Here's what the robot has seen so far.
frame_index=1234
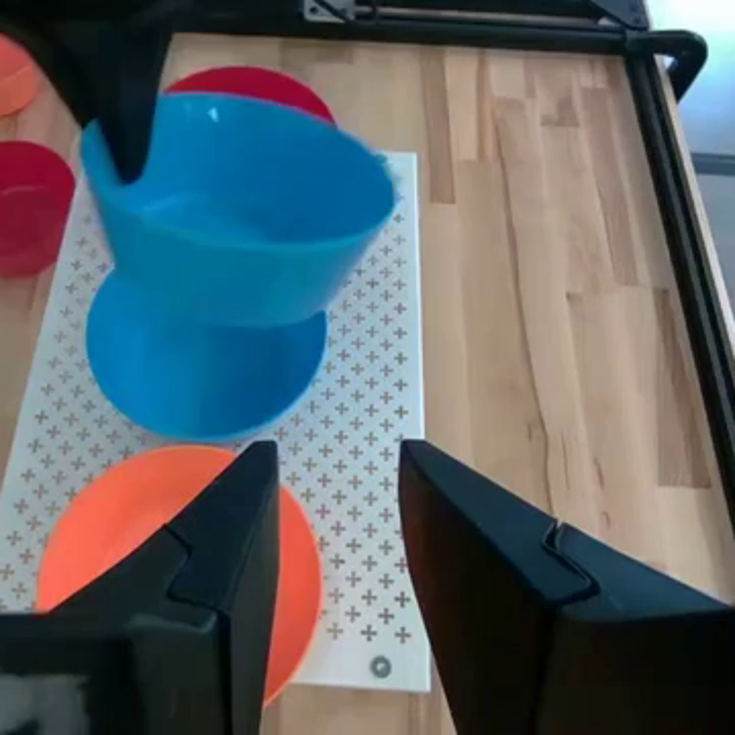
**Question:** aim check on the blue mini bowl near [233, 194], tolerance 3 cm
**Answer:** No

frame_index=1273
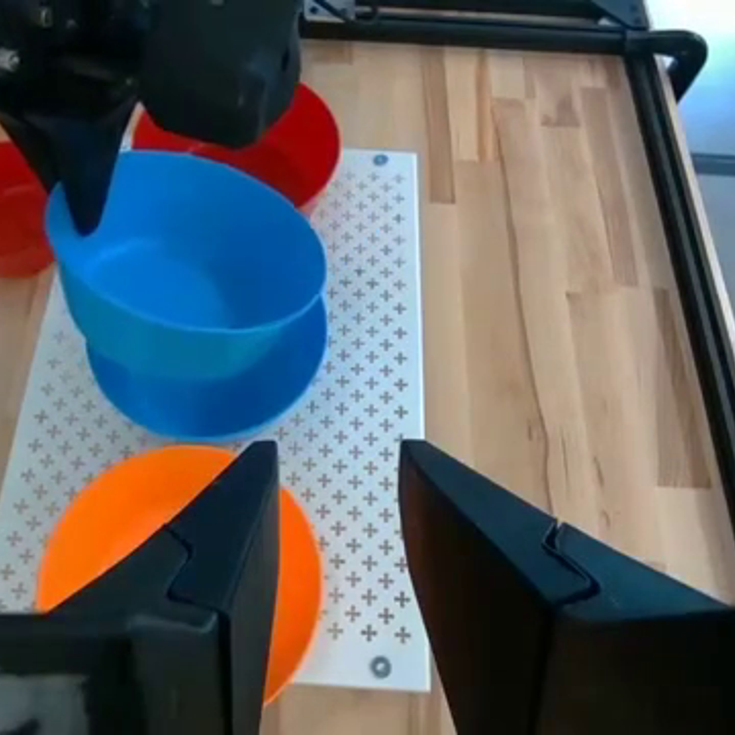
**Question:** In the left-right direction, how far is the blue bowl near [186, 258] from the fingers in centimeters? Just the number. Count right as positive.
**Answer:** -6.4

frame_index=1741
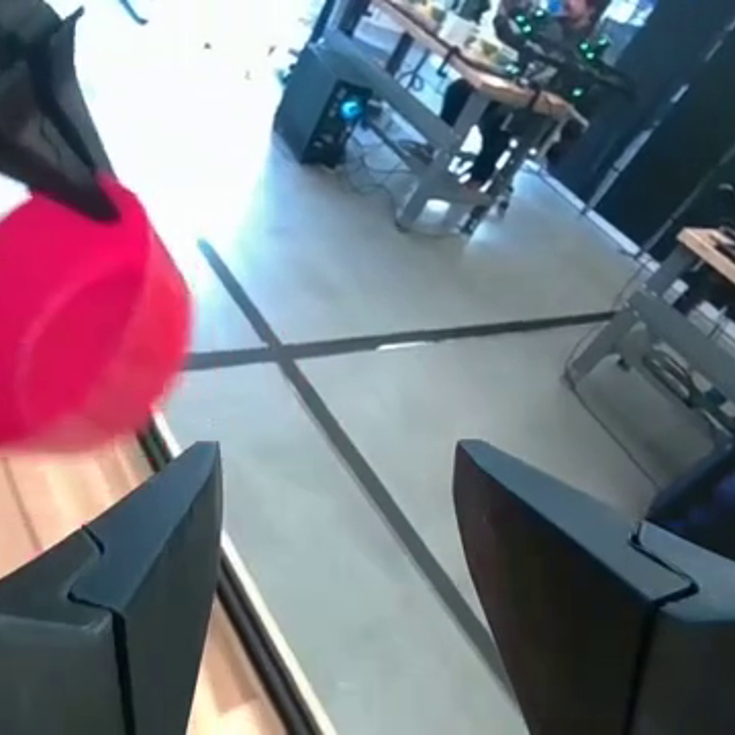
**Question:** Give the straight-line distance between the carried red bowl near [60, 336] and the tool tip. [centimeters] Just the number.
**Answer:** 22.0

